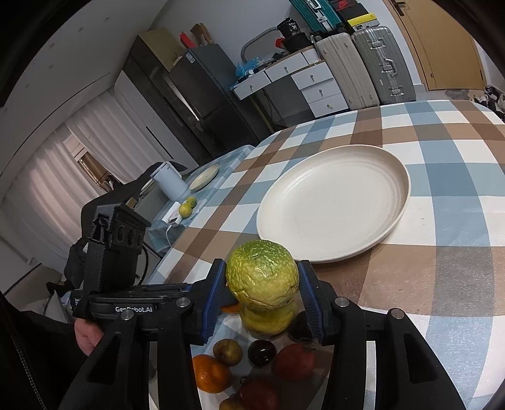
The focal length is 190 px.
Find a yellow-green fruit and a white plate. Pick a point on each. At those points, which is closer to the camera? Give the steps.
Yellow-green fruit: at (262, 272), depth ≈ 10.2 cm
White plate: at (205, 177), depth ≈ 97.2 cm
Comparison: 10.2 < 97.2
Closer: yellow-green fruit
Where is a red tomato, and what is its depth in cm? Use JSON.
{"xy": [293, 363], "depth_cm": 10.7}
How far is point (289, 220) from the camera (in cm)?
25.6
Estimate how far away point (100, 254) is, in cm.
12.6
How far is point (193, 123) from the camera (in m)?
2.414
